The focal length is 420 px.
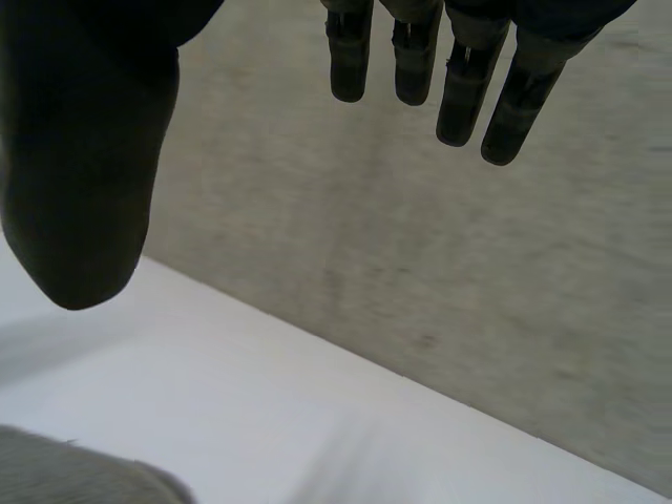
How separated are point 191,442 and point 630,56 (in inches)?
27.97

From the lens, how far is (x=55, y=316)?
54.4 cm

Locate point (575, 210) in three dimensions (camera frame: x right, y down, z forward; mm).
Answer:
(345, -54, 581)

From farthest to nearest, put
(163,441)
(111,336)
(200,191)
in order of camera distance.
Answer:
(200,191)
(111,336)
(163,441)

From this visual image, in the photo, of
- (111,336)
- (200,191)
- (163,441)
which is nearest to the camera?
(163,441)

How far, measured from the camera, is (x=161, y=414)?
42.7 cm

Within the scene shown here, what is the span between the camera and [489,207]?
0.620m

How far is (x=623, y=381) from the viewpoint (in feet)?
1.896

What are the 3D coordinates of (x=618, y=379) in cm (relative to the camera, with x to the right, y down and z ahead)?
(40.6, 18.6, 58.0)

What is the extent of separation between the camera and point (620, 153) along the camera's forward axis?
557mm

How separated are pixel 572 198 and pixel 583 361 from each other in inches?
9.28

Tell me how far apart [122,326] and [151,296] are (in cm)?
11.5

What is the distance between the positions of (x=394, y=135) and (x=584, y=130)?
0.268 metres

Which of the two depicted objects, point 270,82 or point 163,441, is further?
point 270,82

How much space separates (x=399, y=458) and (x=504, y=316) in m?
0.274

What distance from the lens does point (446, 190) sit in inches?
25.18

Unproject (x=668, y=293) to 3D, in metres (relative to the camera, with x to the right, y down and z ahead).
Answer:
(0.452, 0.060, 0.551)

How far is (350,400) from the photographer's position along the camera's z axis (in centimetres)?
56.6

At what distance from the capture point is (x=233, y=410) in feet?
1.546

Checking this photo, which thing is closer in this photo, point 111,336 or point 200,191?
point 111,336

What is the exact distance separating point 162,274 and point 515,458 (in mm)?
658

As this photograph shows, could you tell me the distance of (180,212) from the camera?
2.674ft
